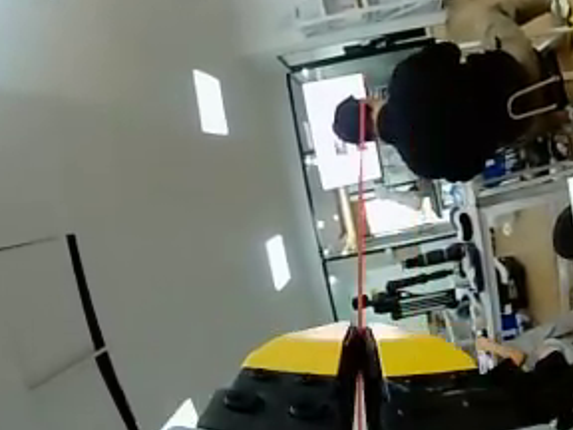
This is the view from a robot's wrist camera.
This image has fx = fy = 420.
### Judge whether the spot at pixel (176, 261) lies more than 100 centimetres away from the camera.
yes

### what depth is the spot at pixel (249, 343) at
The spot at pixel (249, 343) is at a depth of 384 centimetres.

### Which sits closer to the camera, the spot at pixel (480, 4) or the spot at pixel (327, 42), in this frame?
When the spot at pixel (480, 4) and the spot at pixel (327, 42) are compared by distance to the camera, the closer is the spot at pixel (480, 4).

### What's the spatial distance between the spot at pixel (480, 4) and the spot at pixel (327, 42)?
In the real scene, the spot at pixel (480, 4) and the spot at pixel (327, 42) are separated by 209 centimetres, point to point.

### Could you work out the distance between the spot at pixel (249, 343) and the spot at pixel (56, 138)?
distance from the spot at pixel (249, 343) to the spot at pixel (56, 138) is roughly 262 centimetres

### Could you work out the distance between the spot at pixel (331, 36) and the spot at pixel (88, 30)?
The spot at pixel (331, 36) and the spot at pixel (88, 30) sit about 322 centimetres from each other.

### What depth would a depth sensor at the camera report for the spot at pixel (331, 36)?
From the viewpoint of this photo, the spot at pixel (331, 36) is 463 centimetres away.

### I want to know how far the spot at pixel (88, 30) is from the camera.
From where the picture was taken, the spot at pixel (88, 30) is about 213 centimetres away.

